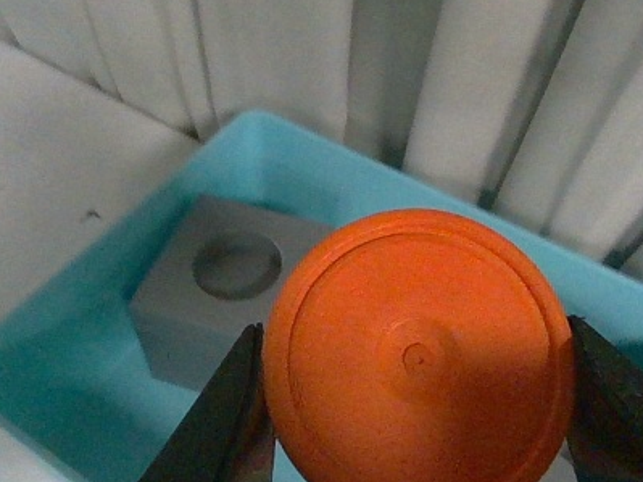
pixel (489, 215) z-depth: 38 cm
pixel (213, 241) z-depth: 38 cm
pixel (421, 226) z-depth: 10 cm
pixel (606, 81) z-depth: 29 cm
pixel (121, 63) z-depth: 52 cm
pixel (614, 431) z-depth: 8 cm
